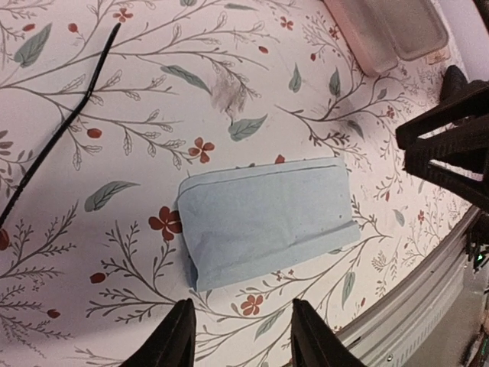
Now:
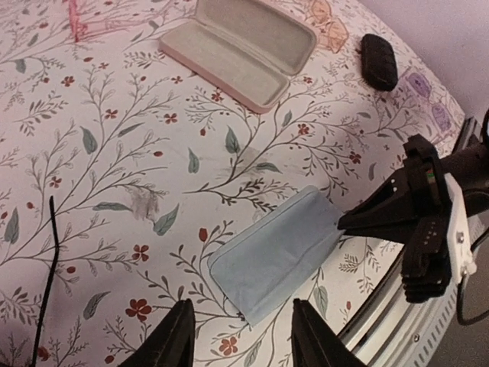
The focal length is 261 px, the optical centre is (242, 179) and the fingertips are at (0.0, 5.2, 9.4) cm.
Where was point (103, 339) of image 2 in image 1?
[100, 246]
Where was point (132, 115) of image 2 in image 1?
out of view
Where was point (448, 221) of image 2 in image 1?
out of view
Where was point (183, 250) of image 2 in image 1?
[252, 170]
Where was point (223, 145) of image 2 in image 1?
[327, 82]
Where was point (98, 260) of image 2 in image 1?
[141, 135]
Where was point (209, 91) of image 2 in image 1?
[328, 23]
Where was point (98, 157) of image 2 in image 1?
[191, 15]
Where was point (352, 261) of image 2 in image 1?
[382, 260]
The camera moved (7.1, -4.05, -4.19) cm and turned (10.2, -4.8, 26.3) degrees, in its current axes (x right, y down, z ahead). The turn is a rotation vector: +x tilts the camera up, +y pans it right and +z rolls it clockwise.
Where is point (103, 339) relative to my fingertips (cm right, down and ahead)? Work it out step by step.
Same point in image 1: (100, 246)
Lens distortion: too large to triangulate
Depth ≈ 15.7 cm
Right of the camera ≈ -10.8 cm
Down from the camera ≈ 12.4 cm
From the fingertips = (right, down, depth) - fingertips = (-10.8, 12.4, 15.7) - (0.0, 5.2, 9.4) = (-10.8, 7.2, 6.3) cm
Between the fingers? no
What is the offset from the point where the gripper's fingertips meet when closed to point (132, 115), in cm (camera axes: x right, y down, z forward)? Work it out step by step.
Same point in image 1: out of view, so can't triangulate
Depth ≈ 24.0 cm
Right of the camera ≈ -11.0 cm
Down from the camera ≈ -6.5 cm
From the fingertips = (right, down, depth) - fingertips = (-11.0, -6.5, 24.0) - (0.0, 5.2, 9.4) = (-11.0, -11.7, 14.6) cm
Between the fingers? no
